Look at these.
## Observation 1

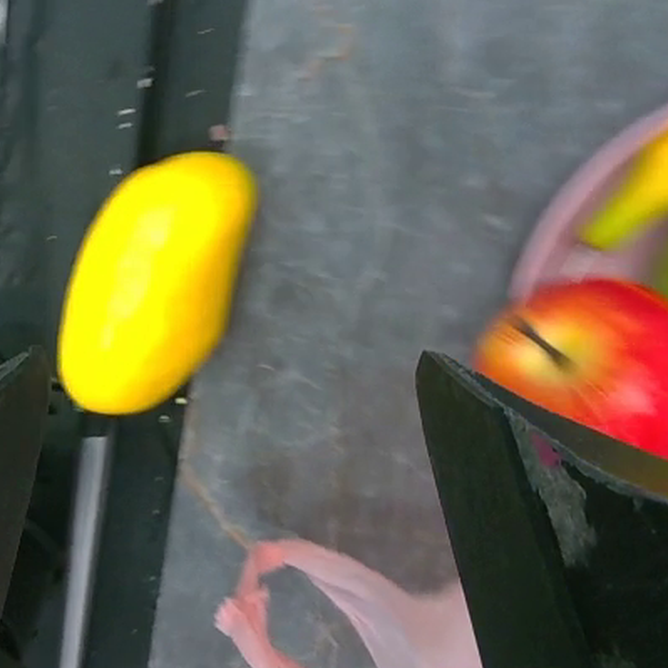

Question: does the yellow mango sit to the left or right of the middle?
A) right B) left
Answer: B)

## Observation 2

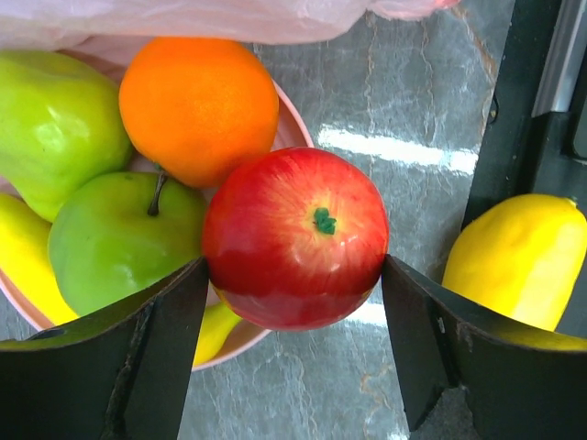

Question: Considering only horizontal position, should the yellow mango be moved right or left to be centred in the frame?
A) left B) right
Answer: A)

